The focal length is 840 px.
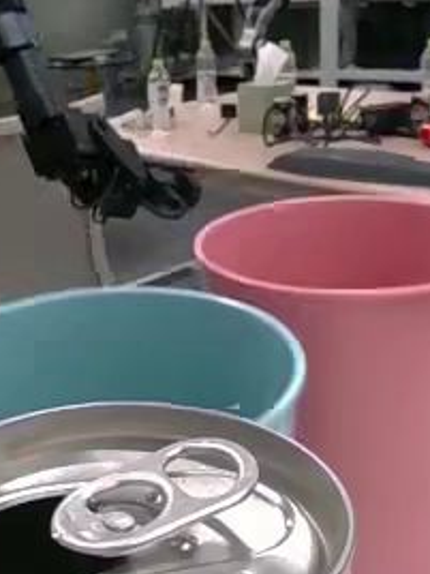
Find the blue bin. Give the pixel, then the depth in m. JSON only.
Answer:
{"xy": [97, 375], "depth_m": 0.399}

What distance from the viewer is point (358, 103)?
2564mm

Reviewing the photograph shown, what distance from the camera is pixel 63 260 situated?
2032mm

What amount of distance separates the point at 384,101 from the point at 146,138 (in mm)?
694

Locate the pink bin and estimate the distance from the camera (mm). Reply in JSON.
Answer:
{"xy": [362, 384], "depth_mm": 399}

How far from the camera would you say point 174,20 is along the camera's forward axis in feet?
26.348

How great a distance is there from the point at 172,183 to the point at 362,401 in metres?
0.411

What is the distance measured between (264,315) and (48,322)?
0.104 meters

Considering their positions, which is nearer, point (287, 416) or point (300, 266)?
point (287, 416)

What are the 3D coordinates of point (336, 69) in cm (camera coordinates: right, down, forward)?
(106.6, -192.1, 776.5)

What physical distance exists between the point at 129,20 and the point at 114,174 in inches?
316.55

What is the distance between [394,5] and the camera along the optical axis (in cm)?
734.6

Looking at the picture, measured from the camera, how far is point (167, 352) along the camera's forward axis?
0.393 m

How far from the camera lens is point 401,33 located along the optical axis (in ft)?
24.183

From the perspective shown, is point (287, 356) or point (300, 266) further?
point (300, 266)

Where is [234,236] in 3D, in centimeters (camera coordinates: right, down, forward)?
(1.0, -2.9, 50.0)

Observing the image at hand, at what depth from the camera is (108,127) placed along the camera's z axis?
0.675 meters

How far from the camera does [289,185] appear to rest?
187.8 centimetres
